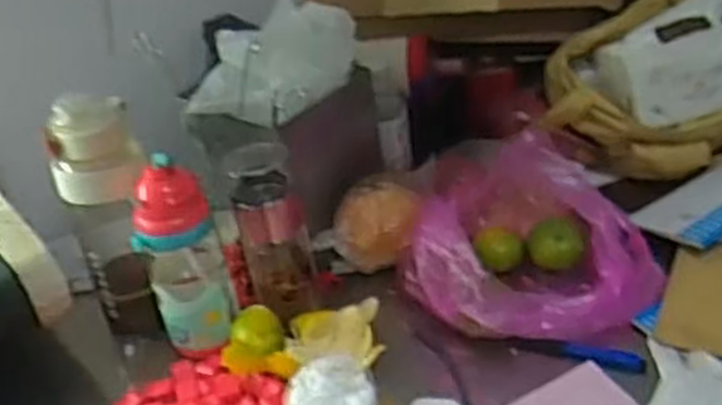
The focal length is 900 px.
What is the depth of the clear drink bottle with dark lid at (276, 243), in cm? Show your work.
Endpoints: (251, 143), (296, 316)
True size ≈ 17.8 cm
Apparent size = √((296 - 251)² + (316 - 143)²) = 179 px
Depth = focal length × true size / apparent size = 900 × 17.8 / 179 = 89.5 cm
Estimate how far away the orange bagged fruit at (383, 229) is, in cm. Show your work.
Endpoints: (377, 175), (377, 271)
True size ≈ 10.5 cm
Apparent size = 271 - 175 = 96 px
Depth = focal length × true size / apparent size = 900 × 10.5 / 96 = 98.4 cm
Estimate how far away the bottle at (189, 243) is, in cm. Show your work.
Endpoints: (151, 156), (209, 354)
True size ≈ 20.0 cm
Apparent size = √((209 - 151)² + (354 - 156)²) = 206 px
Depth = focal length × true size / apparent size = 900 × 20.0 / 206 = 87.4 cm
